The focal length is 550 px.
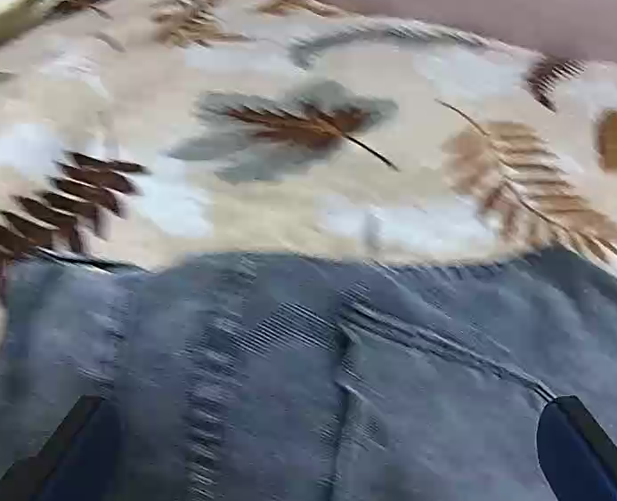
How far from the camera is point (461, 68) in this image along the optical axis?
0.469 m

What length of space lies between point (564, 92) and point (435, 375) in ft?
1.235

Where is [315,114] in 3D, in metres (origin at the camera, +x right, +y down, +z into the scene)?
(0.005, -0.098, 0.384)

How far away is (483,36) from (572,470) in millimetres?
599

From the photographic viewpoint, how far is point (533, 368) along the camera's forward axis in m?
0.233

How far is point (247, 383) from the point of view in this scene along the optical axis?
0.608 feet

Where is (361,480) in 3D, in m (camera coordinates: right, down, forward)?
(0.017, 0.078, 0.173)

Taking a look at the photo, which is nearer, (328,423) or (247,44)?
(328,423)

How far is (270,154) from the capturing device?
343 mm

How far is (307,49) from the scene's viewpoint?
1.530ft

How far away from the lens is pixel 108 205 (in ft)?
0.976

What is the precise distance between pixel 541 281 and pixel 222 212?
17.6 cm

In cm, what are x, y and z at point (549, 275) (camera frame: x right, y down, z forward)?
(12.5, 1.3, 26.5)

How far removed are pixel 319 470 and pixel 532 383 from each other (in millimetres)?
113

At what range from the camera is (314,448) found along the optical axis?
0.175 meters

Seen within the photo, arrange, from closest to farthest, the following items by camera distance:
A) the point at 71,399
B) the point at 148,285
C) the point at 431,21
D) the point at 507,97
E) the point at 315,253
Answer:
the point at 71,399 → the point at 148,285 → the point at 315,253 → the point at 507,97 → the point at 431,21

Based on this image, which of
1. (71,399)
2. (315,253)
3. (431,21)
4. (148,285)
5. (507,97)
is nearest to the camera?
(71,399)

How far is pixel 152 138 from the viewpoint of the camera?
349mm

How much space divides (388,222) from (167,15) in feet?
0.981

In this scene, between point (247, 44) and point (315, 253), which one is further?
point (247, 44)

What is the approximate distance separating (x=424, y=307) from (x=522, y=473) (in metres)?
0.082

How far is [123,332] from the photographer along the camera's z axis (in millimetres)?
195

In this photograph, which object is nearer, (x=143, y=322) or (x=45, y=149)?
(x=143, y=322)
